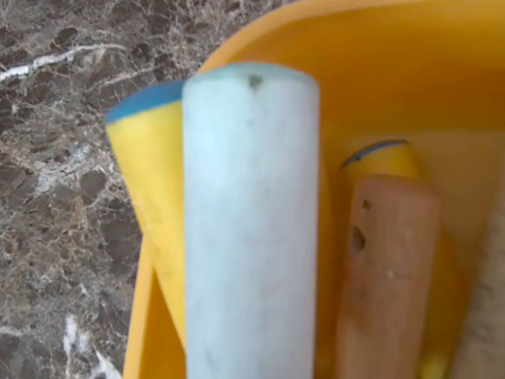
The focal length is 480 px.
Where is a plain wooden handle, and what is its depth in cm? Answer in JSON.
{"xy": [383, 324], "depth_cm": 12.4}
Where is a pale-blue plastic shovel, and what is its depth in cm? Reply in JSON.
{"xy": [250, 248], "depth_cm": 7.8}
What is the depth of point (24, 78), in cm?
28.0
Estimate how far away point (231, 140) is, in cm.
7.9
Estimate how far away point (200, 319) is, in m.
0.082
